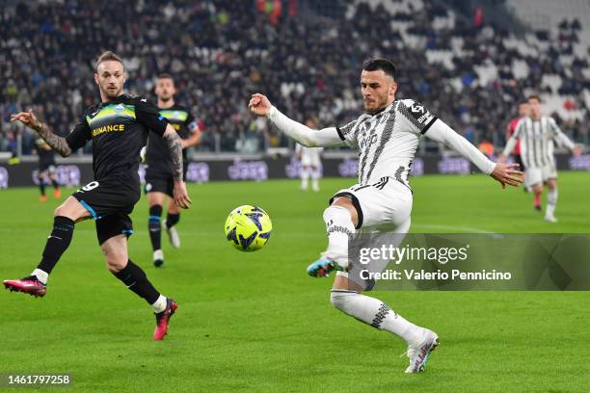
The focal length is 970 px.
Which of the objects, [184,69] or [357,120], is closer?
[357,120]

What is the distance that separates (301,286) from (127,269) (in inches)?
147

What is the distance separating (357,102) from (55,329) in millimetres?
37800

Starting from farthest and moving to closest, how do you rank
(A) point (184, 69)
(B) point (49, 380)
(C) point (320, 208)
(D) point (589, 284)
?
1. (A) point (184, 69)
2. (C) point (320, 208)
3. (D) point (589, 284)
4. (B) point (49, 380)

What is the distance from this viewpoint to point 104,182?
7.80 metres

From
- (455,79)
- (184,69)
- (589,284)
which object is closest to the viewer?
(589,284)

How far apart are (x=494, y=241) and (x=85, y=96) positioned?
24888mm

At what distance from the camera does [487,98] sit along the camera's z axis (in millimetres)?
50000

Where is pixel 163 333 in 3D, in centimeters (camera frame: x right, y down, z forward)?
(-109, 114, 801)

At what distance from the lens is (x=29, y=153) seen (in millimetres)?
34094

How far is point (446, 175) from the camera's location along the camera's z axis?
143ft

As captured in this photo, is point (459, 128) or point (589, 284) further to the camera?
point (459, 128)

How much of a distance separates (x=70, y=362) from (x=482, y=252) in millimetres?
8232

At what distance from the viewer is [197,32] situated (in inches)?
1738

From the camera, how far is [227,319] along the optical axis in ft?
29.8

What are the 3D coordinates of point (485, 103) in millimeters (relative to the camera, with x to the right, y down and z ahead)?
(9743, -4761, 49594)

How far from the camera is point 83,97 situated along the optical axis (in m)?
37.1

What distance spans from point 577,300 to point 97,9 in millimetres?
34543

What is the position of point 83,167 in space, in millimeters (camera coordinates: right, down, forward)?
(-7533, -1047, 34500)

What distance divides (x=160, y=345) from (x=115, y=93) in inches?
82.8

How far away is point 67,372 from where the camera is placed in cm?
673

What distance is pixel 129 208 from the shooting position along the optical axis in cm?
798

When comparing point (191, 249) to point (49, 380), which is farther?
point (191, 249)
